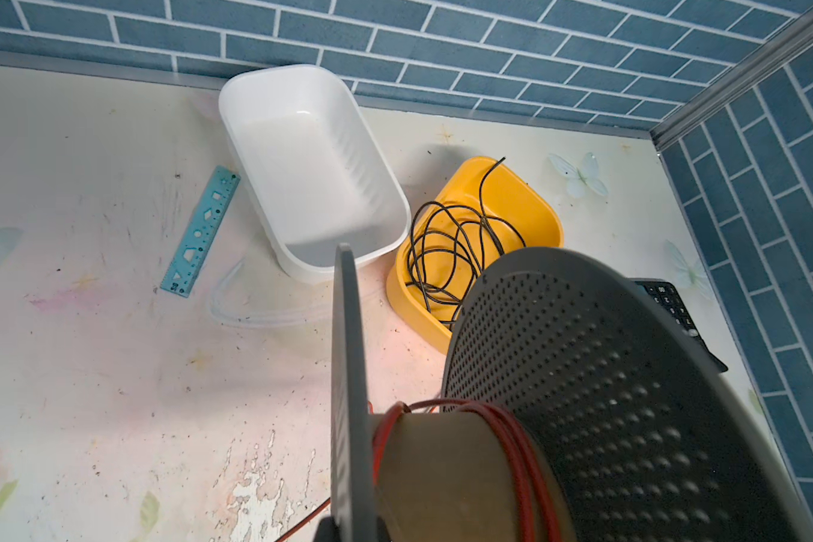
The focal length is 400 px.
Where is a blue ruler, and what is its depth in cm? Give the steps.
Pixel: (213, 204)
Edges: (173, 293), (229, 170)
Size in pixels = sqrt((229 - 173)^2 + (293 - 170)^2) = 135 px
True size ≈ 15.6 cm
Depth = focal length * true size / size in pixels = 400 * 15.6 / 135 = 46.2 cm
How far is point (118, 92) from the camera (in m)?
0.486
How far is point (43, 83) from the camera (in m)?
0.464
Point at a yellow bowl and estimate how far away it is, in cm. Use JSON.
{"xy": [514, 202], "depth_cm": 55.9}
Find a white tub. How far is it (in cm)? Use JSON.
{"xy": [313, 167], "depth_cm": 52.7}
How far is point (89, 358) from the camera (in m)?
0.391
